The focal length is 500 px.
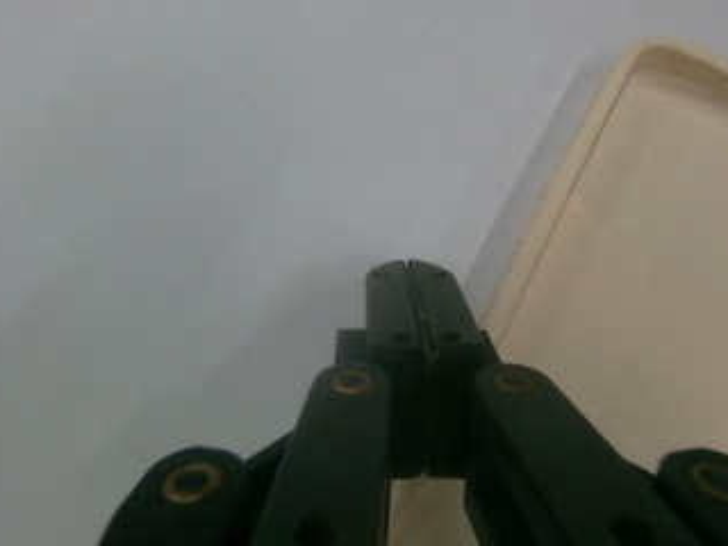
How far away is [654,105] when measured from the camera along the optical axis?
0.142 meters

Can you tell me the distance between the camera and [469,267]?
0.123 metres

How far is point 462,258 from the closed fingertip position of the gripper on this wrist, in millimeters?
22

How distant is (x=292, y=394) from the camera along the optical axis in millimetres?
110

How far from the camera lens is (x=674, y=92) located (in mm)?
143

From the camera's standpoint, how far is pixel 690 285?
12.3 centimetres

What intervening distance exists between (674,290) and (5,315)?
16.0 cm

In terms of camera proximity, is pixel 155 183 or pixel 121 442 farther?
pixel 155 183

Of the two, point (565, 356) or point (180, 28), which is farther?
point (180, 28)

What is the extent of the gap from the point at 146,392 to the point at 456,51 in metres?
0.125

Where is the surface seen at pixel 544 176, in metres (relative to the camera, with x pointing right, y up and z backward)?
(0.049, 0.026, -0.133)

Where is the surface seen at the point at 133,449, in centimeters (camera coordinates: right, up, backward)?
(-4.9, -3.8, -10.4)

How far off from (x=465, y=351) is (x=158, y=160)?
0.320 ft

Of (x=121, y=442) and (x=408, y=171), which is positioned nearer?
(x=121, y=442)

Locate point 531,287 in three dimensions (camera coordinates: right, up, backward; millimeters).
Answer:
(41, -4, -122)

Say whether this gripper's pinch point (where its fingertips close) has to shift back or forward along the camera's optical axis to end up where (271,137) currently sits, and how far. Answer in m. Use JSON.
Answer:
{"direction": "forward", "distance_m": 0.019}

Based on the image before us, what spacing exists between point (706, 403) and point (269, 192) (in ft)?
0.380

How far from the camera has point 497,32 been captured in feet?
0.491

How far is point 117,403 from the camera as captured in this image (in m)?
0.107

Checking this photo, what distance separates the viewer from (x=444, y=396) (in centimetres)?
7.1

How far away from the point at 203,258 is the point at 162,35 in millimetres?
72

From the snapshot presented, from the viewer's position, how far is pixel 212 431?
0.349ft

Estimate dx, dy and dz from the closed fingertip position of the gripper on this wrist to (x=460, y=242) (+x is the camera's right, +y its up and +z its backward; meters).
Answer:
(0.016, 0.015, -0.011)

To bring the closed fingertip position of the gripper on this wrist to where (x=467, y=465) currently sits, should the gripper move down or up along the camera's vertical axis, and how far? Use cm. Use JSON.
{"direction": "down", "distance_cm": 1.9}

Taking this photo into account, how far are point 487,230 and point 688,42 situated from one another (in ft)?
0.311
